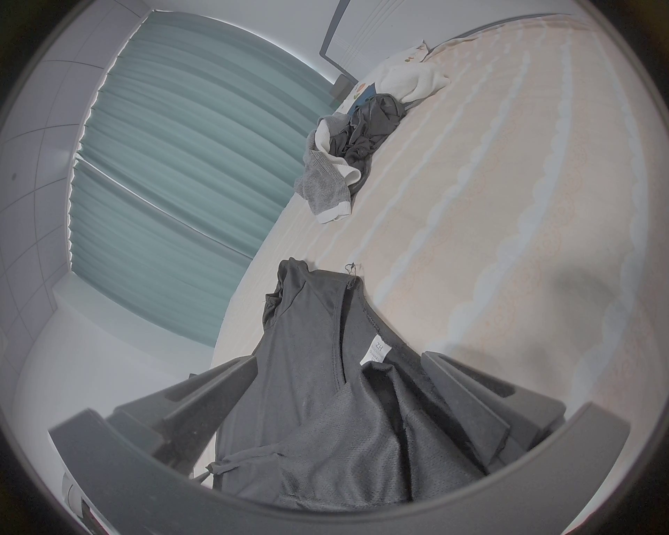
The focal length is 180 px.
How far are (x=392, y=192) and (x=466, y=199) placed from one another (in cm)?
11.1

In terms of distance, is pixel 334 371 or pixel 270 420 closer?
pixel 334 371

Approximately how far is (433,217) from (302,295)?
0.22 meters

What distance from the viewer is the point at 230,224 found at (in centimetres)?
149.1

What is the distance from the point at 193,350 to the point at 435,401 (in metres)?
2.92

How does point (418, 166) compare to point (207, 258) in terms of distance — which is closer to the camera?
point (418, 166)

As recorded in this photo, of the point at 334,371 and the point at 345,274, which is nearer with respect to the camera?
the point at 334,371

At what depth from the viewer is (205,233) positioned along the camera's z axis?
1.46m

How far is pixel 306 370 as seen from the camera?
194 millimetres

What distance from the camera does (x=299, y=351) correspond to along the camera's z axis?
8.84 inches

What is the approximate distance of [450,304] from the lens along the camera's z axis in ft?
0.36

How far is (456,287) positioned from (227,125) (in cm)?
176.0

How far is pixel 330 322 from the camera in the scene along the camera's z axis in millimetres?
203

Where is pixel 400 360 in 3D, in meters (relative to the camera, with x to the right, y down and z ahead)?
(0.048, 0.067, 0.118)

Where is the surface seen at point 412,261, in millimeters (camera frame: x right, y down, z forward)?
(70, -6, 154)

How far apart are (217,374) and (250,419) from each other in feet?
0.99

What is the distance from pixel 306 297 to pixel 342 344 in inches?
4.71

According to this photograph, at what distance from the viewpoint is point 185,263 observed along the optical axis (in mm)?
1550

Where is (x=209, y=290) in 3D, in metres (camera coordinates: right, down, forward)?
(-1.389, 0.259, 1.776)

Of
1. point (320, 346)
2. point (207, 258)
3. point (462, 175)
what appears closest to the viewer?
point (462, 175)

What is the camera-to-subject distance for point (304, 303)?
0.28 meters

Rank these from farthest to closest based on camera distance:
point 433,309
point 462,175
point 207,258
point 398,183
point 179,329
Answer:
point 179,329 > point 207,258 > point 398,183 > point 462,175 > point 433,309

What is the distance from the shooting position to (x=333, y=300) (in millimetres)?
201
